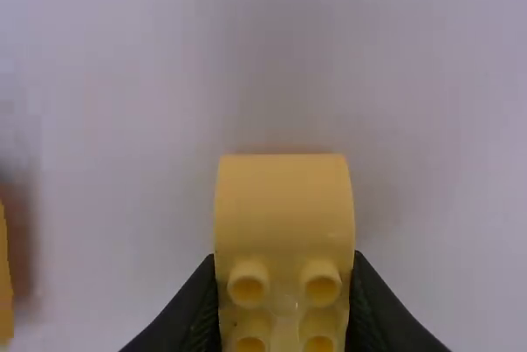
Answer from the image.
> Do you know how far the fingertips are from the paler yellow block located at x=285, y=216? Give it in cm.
Distance is 2.7 cm.
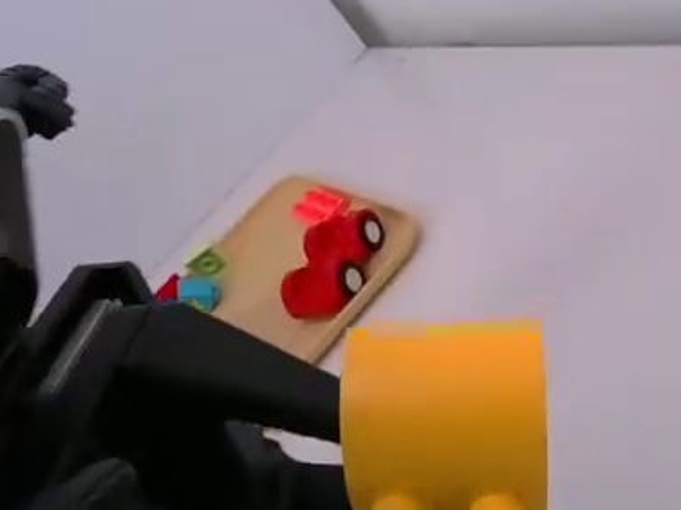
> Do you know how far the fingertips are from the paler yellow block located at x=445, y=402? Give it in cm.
Distance is 1.7 cm.
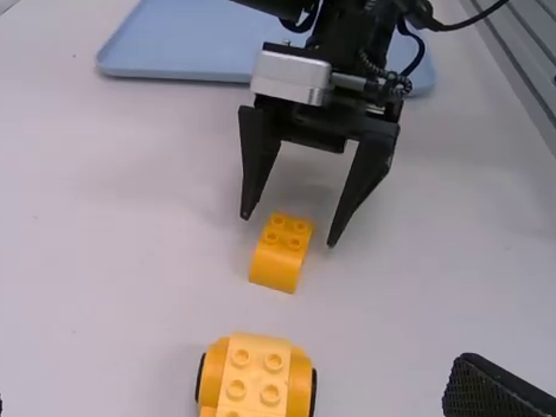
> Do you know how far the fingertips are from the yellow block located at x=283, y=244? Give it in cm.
Distance is 21.4 cm.
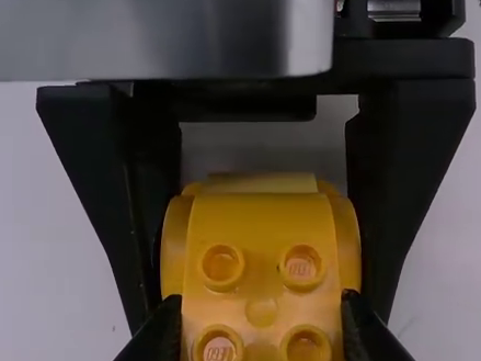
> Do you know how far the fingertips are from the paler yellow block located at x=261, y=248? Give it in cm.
Distance is 1.6 cm.
